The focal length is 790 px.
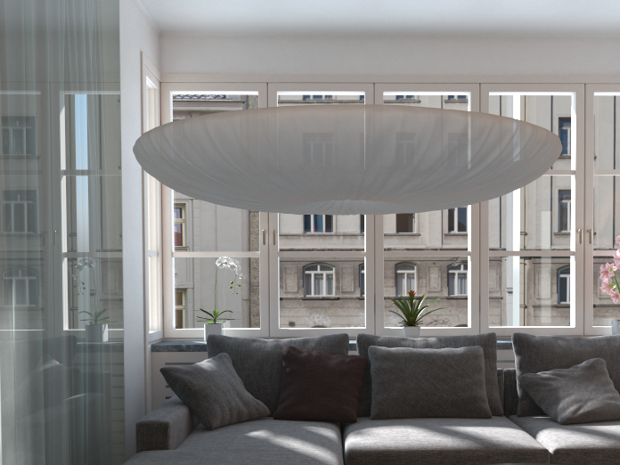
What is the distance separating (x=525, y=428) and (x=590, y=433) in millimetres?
421

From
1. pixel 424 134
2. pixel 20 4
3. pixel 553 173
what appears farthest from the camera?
pixel 553 173

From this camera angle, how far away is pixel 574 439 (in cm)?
364

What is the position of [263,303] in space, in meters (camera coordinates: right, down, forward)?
(-0.30, 0.46, 5.13)

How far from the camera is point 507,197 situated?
56985mm

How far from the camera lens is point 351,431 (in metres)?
3.96

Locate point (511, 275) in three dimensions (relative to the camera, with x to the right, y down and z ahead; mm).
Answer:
(14576, 3095, 56215)

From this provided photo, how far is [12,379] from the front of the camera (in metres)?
2.73

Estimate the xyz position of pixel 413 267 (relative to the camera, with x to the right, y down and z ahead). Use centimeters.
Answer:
(782, 264, 5902)

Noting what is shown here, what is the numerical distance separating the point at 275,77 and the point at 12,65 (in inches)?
99.9

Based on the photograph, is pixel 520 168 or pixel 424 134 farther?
pixel 520 168

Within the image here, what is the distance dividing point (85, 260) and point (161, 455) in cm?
94

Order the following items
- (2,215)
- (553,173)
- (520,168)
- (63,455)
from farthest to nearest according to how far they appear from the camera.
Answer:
(553,173)
(63,455)
(2,215)
(520,168)

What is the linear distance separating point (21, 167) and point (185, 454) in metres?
1.36

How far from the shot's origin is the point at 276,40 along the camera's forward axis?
17.2 ft

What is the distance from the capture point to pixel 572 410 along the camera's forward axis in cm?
398

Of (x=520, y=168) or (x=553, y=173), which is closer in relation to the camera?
(x=520, y=168)

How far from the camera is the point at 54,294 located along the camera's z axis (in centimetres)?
318

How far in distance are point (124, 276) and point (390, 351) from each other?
1504 mm

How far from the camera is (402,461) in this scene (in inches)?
139

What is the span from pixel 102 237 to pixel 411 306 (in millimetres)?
2006

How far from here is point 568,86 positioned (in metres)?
5.17
